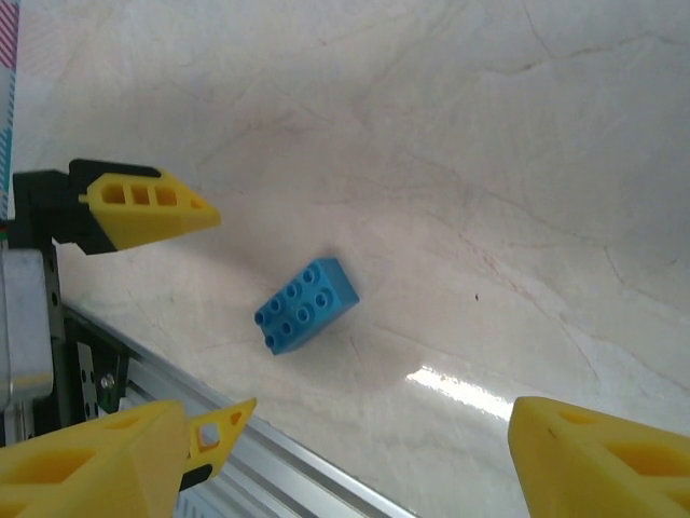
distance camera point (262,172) About 11.6 inches
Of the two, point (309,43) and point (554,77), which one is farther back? Point (309,43)
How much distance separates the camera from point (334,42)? About 10.1 inches
